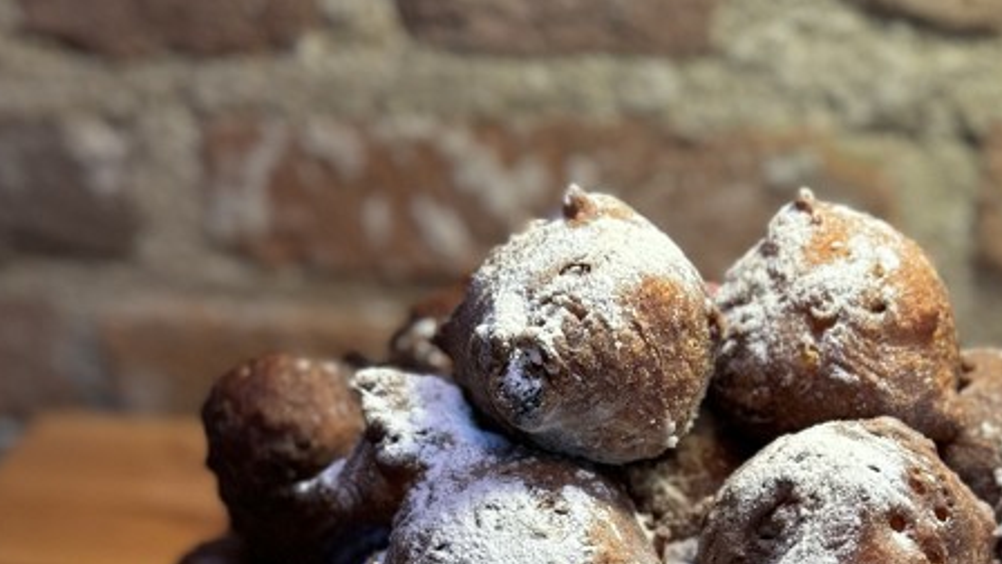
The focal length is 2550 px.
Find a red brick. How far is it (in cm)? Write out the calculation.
Position in the image: (502, 186)
Edges: (213, 200), (884, 180)
Size in the image = √((884 − 213)² + (200 − 180)²) = 671 px
True size ≈ 23.8 cm
Distance = focal length × true size / size in the image = 2550 × 23.8 / 671 = 90.4 cm
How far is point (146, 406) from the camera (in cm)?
99.0
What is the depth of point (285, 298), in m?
0.944
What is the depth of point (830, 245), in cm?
58.5
